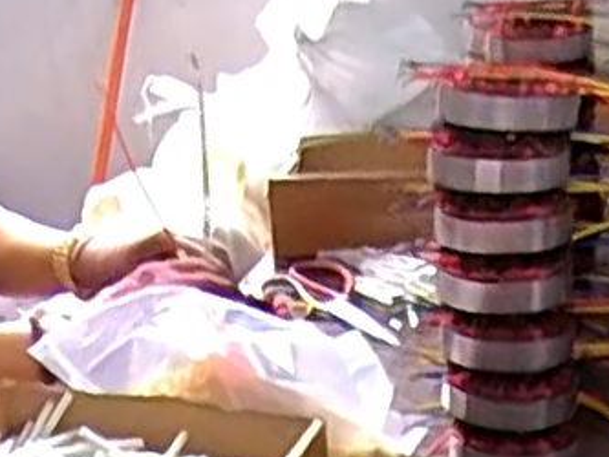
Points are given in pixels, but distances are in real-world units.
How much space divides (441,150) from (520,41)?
0.928 feet

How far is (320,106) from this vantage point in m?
1.517

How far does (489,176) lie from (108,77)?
1404 millimetres

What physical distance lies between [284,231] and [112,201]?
0.717 ft

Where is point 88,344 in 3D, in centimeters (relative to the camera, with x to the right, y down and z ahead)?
(-14.0, 7.5, 77.8)

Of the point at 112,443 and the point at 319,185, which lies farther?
the point at 319,185

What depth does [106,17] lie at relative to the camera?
208.3 cm

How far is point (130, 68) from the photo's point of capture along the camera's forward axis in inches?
79.75

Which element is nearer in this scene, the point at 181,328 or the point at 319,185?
the point at 181,328

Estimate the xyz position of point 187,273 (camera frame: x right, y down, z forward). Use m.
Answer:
(-0.095, 0.036, 0.981)

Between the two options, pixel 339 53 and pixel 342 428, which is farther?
pixel 339 53

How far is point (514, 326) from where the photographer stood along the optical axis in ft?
2.575

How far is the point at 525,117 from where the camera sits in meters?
0.759

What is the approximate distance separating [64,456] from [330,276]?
48.4 cm

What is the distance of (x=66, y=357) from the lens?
2.538 ft

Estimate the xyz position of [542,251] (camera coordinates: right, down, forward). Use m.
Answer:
(0.150, 0.015, 0.776)

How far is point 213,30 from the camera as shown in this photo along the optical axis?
201.6 centimetres

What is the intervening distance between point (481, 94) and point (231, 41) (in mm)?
1293

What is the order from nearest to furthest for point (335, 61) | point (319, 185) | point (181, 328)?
1. point (181, 328)
2. point (319, 185)
3. point (335, 61)

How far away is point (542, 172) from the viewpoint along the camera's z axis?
76.1 cm

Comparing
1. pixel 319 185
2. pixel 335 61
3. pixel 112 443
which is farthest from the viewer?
pixel 335 61

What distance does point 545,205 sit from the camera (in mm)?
769

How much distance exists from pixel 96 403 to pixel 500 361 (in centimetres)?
26.3
